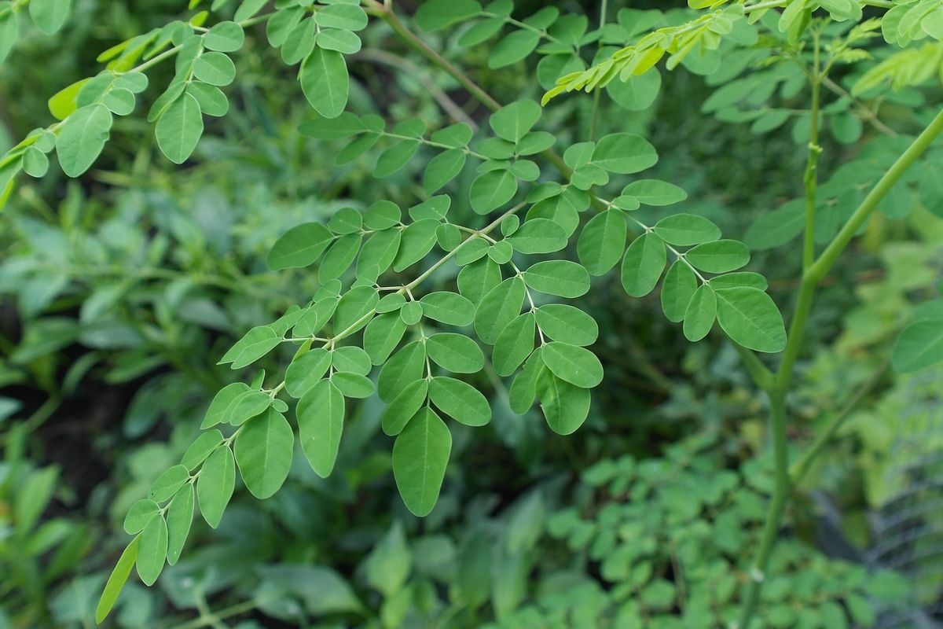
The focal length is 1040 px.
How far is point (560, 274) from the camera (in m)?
0.24
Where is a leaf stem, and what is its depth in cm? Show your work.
Location: (834, 426)
Edges: (791, 478), (888, 361)
Size in pixels = sqrt((888 - 791)^2 + (478 - 361)^2) = 152 px
Physical size: about 4.6 cm
Distance from the camera = focal length * physical size / size in pixels = 1040 * 4.6 / 152 = 31.5 cm
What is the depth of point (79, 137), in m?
0.24
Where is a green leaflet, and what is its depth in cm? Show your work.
Location: (421, 461)
Edges: (415, 515), (427, 407)
Size in pixels = sqrt((427 - 415)^2 + (515 - 407)^2) = 109 px
Physical size: about 2.3 cm
Distance from the camera = focal length * physical size / size in pixels = 1040 * 2.3 / 109 = 21.9 cm
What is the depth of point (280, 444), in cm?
22.4
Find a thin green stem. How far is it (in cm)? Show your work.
Location: (812, 160)
Edges: (806, 268), (816, 30)
Size in pixels = sqrt((816 - 806)^2 + (268 - 30)^2) = 238 px
Physical size: about 6.1 cm
Distance from the camera = focal length * physical size / size in pixels = 1040 * 6.1 / 238 = 26.7 cm
